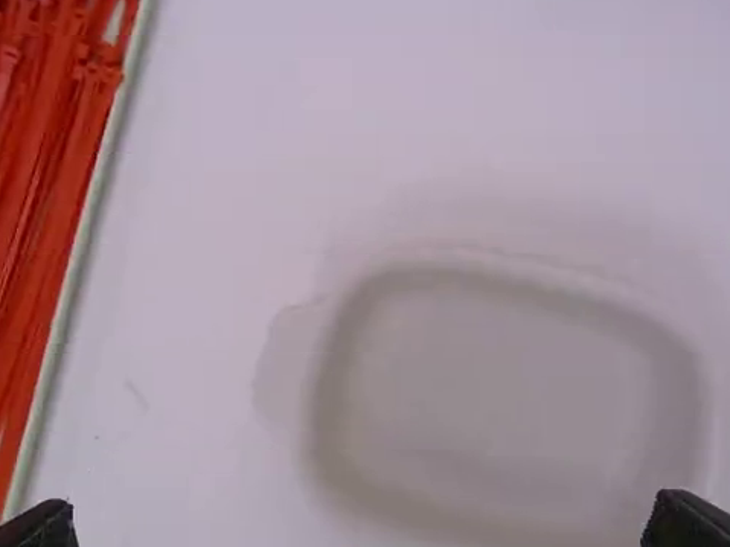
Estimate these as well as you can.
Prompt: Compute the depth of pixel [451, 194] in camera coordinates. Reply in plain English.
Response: Pixel [451, 194] sits 332mm from the camera.

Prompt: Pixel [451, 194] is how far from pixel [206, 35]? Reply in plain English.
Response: Taking depth into account, pixel [206, 35] and pixel [451, 194] are 170mm apart.

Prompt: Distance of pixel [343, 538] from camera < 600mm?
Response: Yes

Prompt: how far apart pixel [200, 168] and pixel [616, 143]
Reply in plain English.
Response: Taking depth into account, pixel [200, 168] and pixel [616, 143] are 232mm apart.

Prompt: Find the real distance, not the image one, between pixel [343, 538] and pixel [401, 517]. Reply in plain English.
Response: The Euclidean distance from pixel [343, 538] to pixel [401, 517] measures 33mm.

